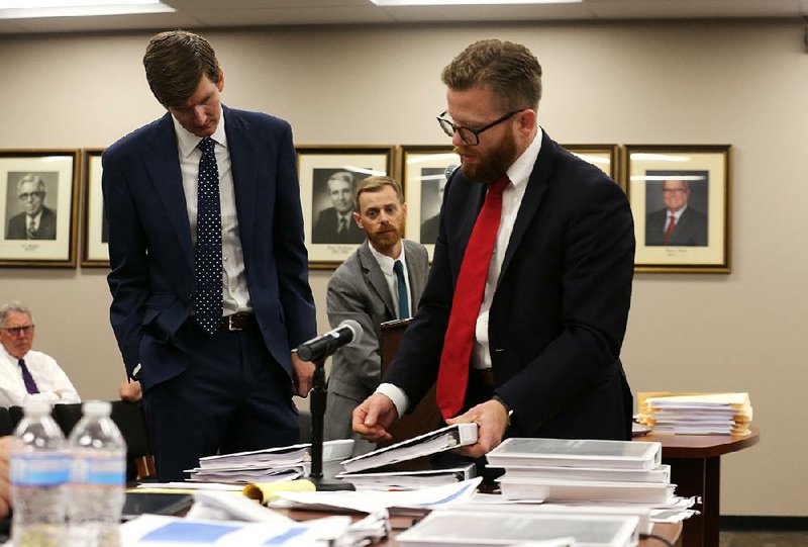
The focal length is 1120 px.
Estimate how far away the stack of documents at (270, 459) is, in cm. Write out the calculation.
Edge pixels: (188, 473), (351, 455)
True span across the line of sight ≈ 32.1 cm
Apparent span = √((351 - 188)² + (473 - 455)²) = 164 px
Depth = focal length · true span / apparent span = 1120 · 32.1 / 164 = 219.2 cm
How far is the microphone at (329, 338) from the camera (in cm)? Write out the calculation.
Edge pixels: (300, 359), (360, 325)
True span across the line of sight ≈ 12.8 cm
Apparent span = √((360 - 300)² + (359 - 325)²) = 69 px
Depth = focal length · true span / apparent span = 1120 · 12.8 / 69 = 207.8 cm
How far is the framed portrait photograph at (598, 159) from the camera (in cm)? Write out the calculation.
Edge pixels: (563, 145), (621, 184)
True span across the line of sight ≈ 41.1 cm
Apparent span = √((621 - 563)² + (184 - 145)²) = 70 px
Depth = focal length · true span / apparent span = 1120 · 41.1 / 70 = 657.6 cm
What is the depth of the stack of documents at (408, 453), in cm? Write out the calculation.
Edge pixels: (341, 465), (477, 437)
True span across the line of sight ≈ 25.8 cm
Apparent span = √((477 - 341)² + (465 - 437)²) = 139 px
Depth = focal length · true span / apparent span = 1120 · 25.8 / 139 = 207.9 cm
